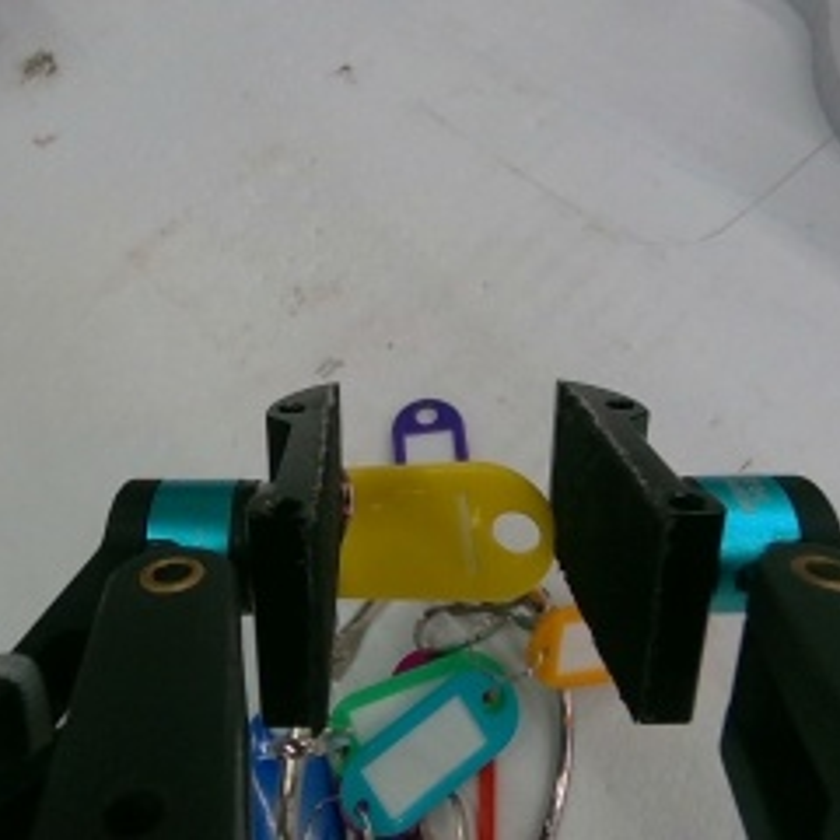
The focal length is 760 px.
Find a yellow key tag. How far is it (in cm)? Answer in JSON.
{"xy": [449, 533], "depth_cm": 11.7}
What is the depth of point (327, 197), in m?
0.287
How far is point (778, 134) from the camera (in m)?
0.260
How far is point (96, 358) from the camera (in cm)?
27.2
